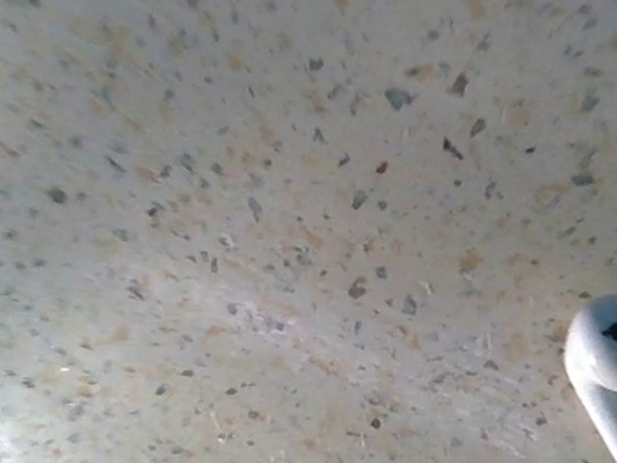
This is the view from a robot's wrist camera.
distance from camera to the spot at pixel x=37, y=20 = 12.9 cm.
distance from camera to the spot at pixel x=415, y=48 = 10.9 cm.
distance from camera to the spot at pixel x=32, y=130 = 13.6 cm.
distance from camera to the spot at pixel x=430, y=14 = 10.7 cm.
